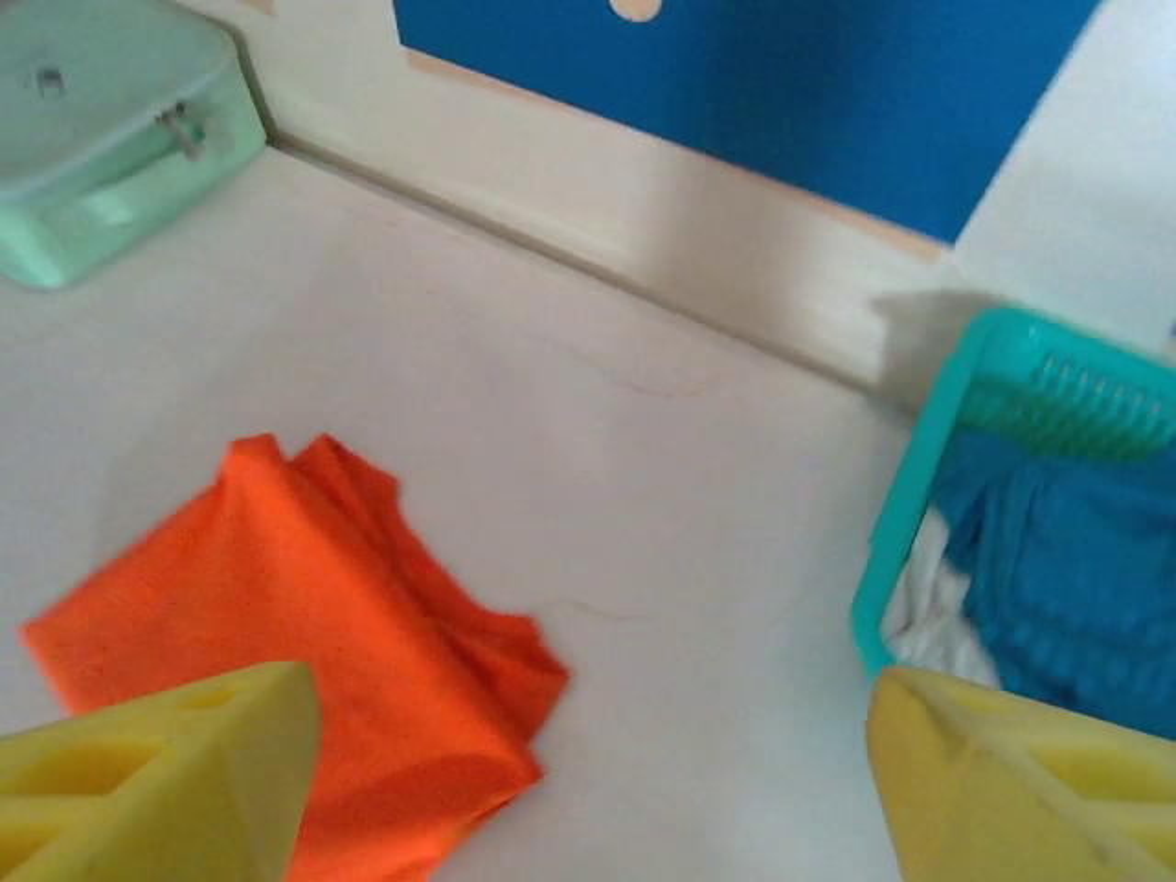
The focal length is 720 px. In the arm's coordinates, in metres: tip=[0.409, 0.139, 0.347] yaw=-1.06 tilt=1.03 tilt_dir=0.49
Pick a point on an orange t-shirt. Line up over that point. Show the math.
Orange t-shirt: pixel (313, 644)
Where the gripper would land: (563, 846)
Offset right in the image ~ -0.146 m
Offset up in the image ~ 0.099 m
Image right, in the arm's axes = (cos(yaw), sin(yaw)) = (cos(-1.06), sin(-1.06)) = (0.489, -0.872)
Image up, in the arm's axes = (-sin(yaw), cos(yaw)) = (0.872, 0.489)
Move = offset right * image right + offset up * image up = -0.146 * (0.489, -0.872) + 0.099 * (0.872, 0.489) = (0.015, 0.176) m
Target = tip + move = (0.409, 0.139) + (0.015, 0.176) = (0.424, 0.315) m
Length of the move = sqrt(0.015**2 + 0.176**2) = 0.177 m
Already lined up (within 0.02 m)? 0.177 >= 0.02, so no
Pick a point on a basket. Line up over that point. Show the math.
Basket: pixel (904, 497)
Where the gripper would land: (563, 846)
Offset right in the image ~ 0.171 m
Offset up in the image ~ 0.153 m
Image right, in the arm's axes = (cos(yaw), sin(yaw)) = (cos(-1.06), sin(-1.06)) = (0.489, -0.872)
Image up, in the arm's axes = (-sin(yaw), cos(yaw)) = (0.872, 0.489)
Move = offset right * image right + offset up * image up = 0.171 * (0.489, -0.872) + 0.153 * (0.872, 0.489) = (0.217, -0.074) m
Target = tip + move = (0.409, 0.139) + (0.217, -0.074) = (0.626, 0.065) m
Length of the move = sqrt(0.217**2 + (-0.074)**2) = 0.229 m
Already lined up (within 0.02 m)? 0.229 >= 0.02, so no
